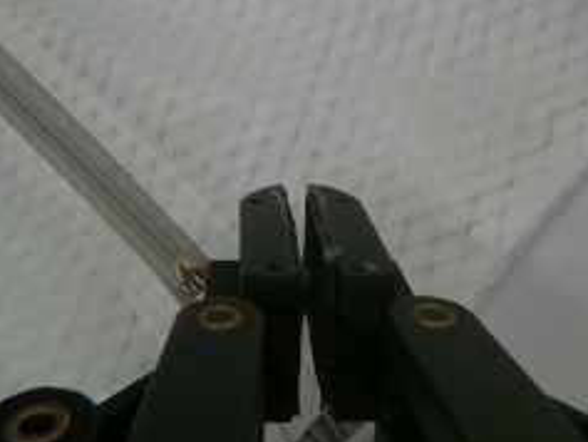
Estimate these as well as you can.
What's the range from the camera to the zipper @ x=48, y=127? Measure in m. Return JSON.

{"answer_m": 0.15}

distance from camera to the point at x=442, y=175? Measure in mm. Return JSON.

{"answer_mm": 130}

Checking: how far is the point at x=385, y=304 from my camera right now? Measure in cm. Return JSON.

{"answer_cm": 8}

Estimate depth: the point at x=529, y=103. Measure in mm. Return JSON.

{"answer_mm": 135}

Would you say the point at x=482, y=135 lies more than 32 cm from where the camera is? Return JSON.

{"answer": false}

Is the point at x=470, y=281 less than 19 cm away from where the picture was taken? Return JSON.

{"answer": true}

